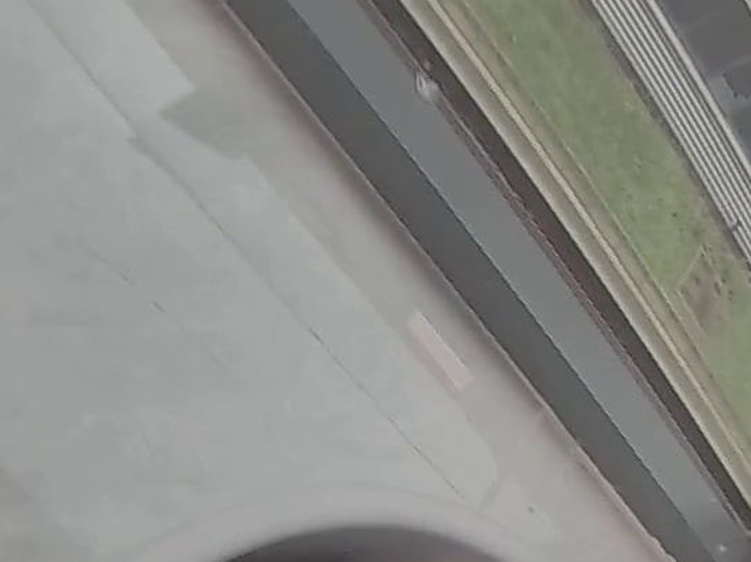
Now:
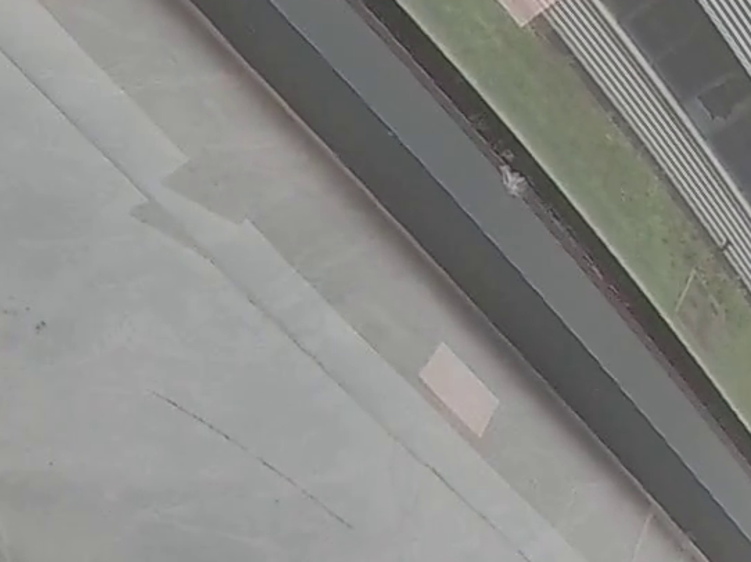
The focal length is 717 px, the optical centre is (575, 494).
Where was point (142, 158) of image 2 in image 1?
[86, 39]
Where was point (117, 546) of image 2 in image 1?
[14, 353]
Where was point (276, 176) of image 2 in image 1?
[205, 64]
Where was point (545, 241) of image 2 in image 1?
[450, 143]
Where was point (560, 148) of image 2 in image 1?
[473, 60]
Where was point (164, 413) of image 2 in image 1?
[72, 250]
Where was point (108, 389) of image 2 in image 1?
[28, 225]
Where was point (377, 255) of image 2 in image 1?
[290, 141]
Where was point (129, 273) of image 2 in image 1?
[60, 132]
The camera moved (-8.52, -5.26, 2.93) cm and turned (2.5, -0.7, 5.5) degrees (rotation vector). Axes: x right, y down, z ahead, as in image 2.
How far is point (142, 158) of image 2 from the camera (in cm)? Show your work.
Same point in image 1: (86, 39)
Lens distortion: too large to triangulate
Depth ≈ 30.7 cm
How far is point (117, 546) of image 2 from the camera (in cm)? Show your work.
Same point in image 1: (14, 353)
Lens distortion: too large to triangulate
Depth ≈ 27.5 cm
